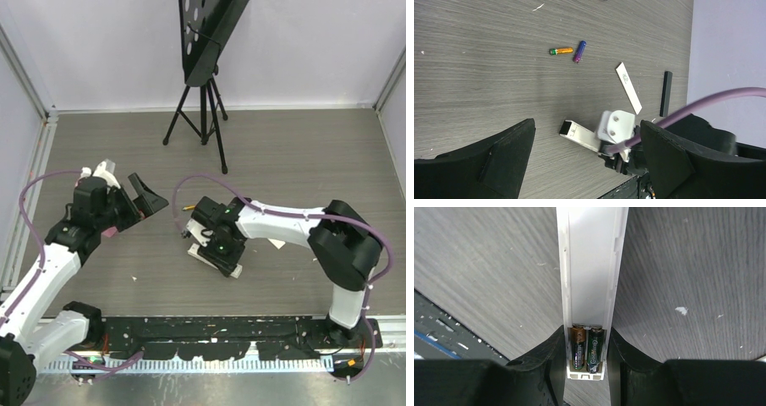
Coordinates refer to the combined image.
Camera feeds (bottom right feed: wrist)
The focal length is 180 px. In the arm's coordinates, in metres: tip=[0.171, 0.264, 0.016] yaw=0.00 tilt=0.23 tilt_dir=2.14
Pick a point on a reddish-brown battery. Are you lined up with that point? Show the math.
Reddish-brown battery: at (579, 350)
Going straight down, the gripper lands at: (587, 327)
Gap right in the picture ≈ -0.001 m
Gap up in the picture ≈ 0.009 m, ignoring height (the point only appears below the landing spot because of the viewpoint)
Picture right, in the arm's axes = (cos(yaw), sin(yaw)) = (cos(0.00), sin(0.00)) = (1.000, 0.000)
Picture up, in the arm's axes = (-sin(yaw), cos(yaw)) = (0.000, 1.000)
Move = gap right * picture right + gap up * picture up = -0.001 * (1.000, 0.000) + 0.009 * (0.000, 1.000) = (-0.001, 0.009) m
Goal = tip + move = (0.171, 0.264) + (-0.001, 0.009) = (0.170, 0.273) m
Length of the move = sqrt((-0.001)^2 + 0.009^2) = 0.009 m
Lined up (within 0.02 m)? 0.009 < 0.02, so yes
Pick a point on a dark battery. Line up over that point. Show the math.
Dark battery: at (594, 350)
Going straight down, the gripper lands at: (587, 327)
Gap right in the picture ≈ 0.010 m
Gap up in the picture ≈ 0.010 m, ignoring height (the point only appears below the landing spot because of the viewpoint)
Picture right, in the arm's axes = (cos(yaw), sin(yaw)) = (cos(0.00), sin(0.00)) = (1.000, 0.000)
Picture up, in the arm's axes = (-sin(yaw), cos(yaw)) = (0.000, 1.000)
Move = gap right * picture right + gap up * picture up = 0.010 * (1.000, 0.000) + 0.010 * (0.000, 1.000) = (0.010, 0.010) m
Goal = tip + move = (0.171, 0.264) + (0.010, 0.010) = (0.181, 0.274) m
Length of the move = sqrt(0.010^2 + 0.010^2) = 0.014 m
Lined up to begin with (within 0.02 m)? 0.014 < 0.02, so yes
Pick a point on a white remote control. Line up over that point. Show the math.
White remote control: at (590, 268)
Going straight down, the gripper lands at: (587, 327)
Gap right in the picture ≈ 0.005 m
Gap up in the picture ≈ 0.064 m
Picture right, in the arm's axes = (cos(yaw), sin(yaw)) = (cos(0.00), sin(0.00)) = (1.000, 0.000)
Picture up, in the arm's axes = (-sin(yaw), cos(yaw)) = (0.000, 1.000)
Move = gap right * picture right + gap up * picture up = 0.005 * (1.000, 0.000) + 0.064 * (0.000, 1.000) = (0.005, 0.064) m
Goal = tip + move = (0.171, 0.264) + (0.005, 0.064) = (0.176, 0.328) m
Length of the move = sqrt(0.005^2 + 0.064^2) = 0.064 m
Lined up to begin with (within 0.02 m)? 0.064 >= 0.02, so no
